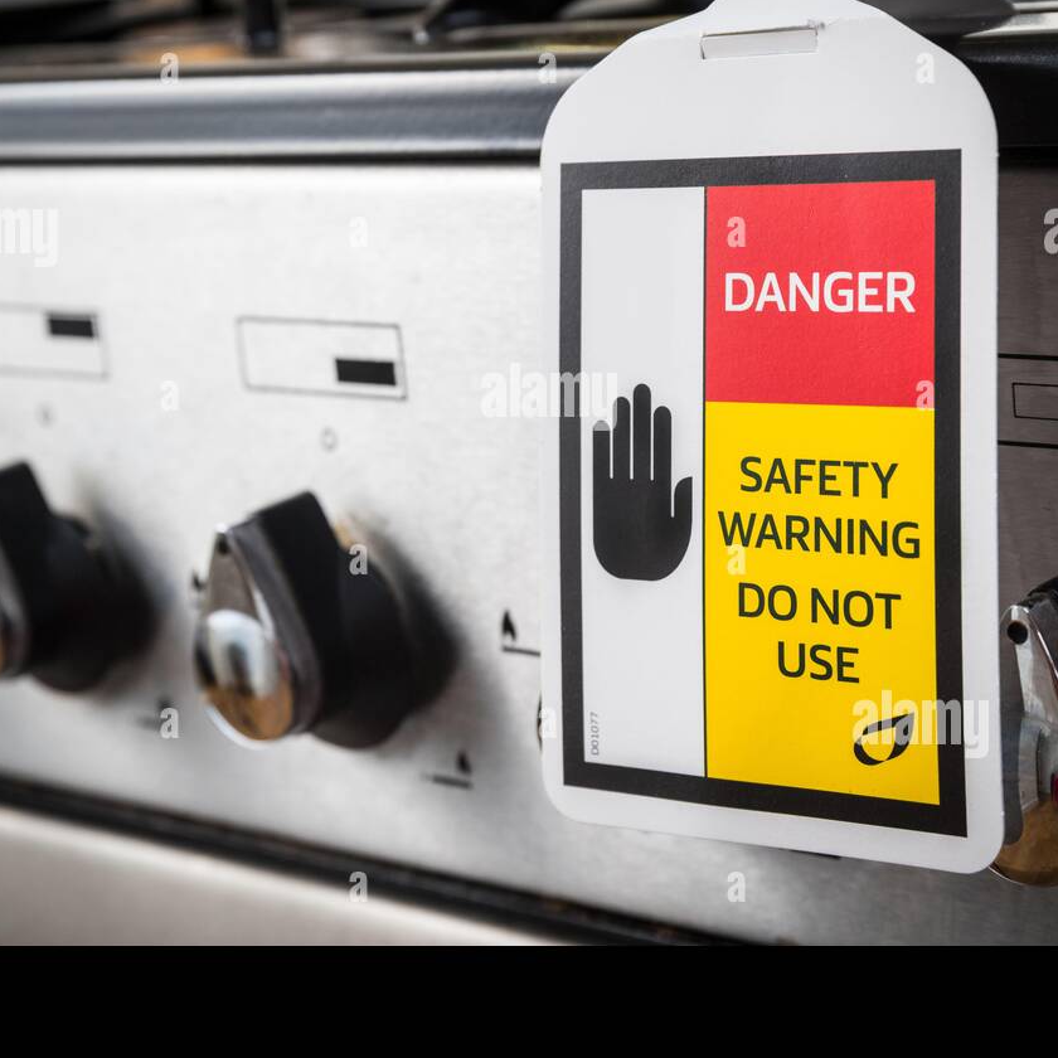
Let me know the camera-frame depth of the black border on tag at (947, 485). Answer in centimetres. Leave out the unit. 39.2
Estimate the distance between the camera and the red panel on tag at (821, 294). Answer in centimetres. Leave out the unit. 40.4
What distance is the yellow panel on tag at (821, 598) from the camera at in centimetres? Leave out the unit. 40.7
